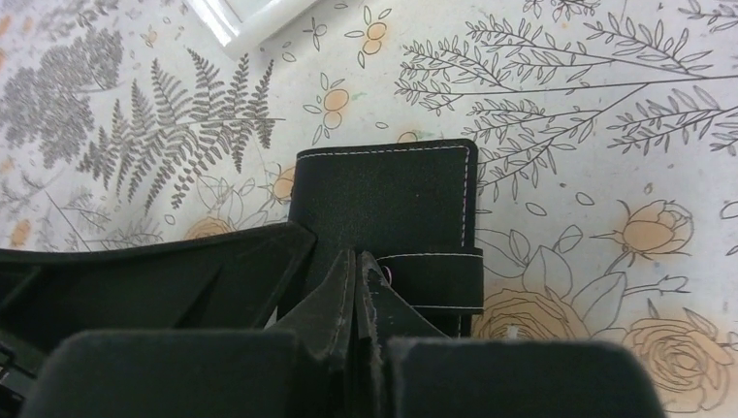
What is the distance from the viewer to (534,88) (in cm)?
15.6

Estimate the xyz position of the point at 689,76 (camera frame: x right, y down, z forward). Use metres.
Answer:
(0.103, -0.043, 0.137)

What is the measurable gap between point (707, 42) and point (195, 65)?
236 millimetres

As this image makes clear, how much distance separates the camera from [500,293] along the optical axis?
145 mm

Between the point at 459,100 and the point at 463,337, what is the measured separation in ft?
0.296

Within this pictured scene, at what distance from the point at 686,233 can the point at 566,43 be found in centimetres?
7.7

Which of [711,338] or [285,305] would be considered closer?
[711,338]

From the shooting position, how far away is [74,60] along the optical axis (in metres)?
0.300

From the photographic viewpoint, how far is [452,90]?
17.0 centimetres

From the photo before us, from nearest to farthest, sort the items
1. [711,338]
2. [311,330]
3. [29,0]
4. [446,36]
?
[311,330], [711,338], [446,36], [29,0]

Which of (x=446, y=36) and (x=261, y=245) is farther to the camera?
(x=446, y=36)

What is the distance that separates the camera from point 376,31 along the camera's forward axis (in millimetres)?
192

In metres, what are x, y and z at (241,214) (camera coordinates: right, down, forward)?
(-0.061, 0.003, 0.200)

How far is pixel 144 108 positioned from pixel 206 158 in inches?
2.77

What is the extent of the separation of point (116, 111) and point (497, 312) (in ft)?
0.841

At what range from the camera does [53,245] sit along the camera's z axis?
0.846ft

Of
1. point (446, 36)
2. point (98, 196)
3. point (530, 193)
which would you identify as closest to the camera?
point (530, 193)

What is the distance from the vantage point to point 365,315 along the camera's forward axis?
89mm

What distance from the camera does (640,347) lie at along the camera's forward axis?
125mm

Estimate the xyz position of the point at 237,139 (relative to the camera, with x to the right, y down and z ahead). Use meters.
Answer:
(-0.067, -0.036, 0.213)

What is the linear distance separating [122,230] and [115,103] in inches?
3.51

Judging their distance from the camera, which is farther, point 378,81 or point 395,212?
point 378,81

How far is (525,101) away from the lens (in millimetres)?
157
